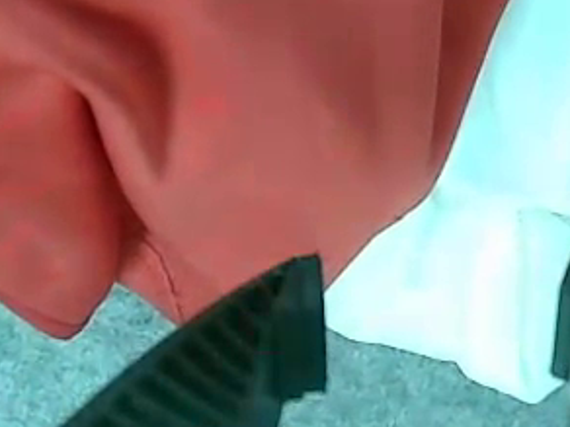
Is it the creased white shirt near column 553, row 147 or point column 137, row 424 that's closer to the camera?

point column 137, row 424

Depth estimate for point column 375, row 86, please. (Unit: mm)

156 mm

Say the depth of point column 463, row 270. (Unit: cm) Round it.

21 cm

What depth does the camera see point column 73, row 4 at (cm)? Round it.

12 cm

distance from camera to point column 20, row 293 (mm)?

202 mm

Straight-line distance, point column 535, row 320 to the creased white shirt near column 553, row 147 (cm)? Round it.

4 cm

